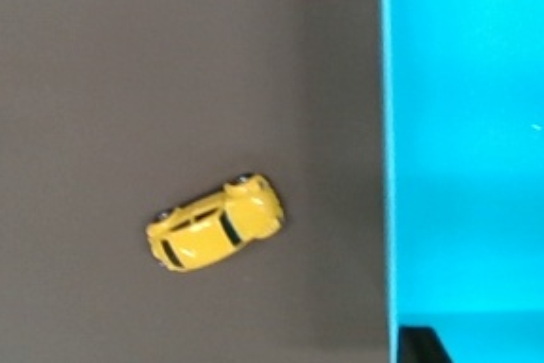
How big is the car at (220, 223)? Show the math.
Real span: about 10.7 cm
Endpoints: (154, 254), (279, 196)
Apparent span = sqrt((279 - 154)^2 + (254 - 196)^2) = 138 px
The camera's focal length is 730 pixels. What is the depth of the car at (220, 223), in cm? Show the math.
Distance = focal length * real span / apparent span = 730 * 10.7 / 138 = 56.6 cm
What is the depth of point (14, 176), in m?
0.58
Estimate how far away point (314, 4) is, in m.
0.53
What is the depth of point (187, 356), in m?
0.61
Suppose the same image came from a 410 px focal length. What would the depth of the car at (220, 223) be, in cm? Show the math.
Distance = focal length * real span / apparent span = 410 * 10.7 / 138 = 31.8 cm
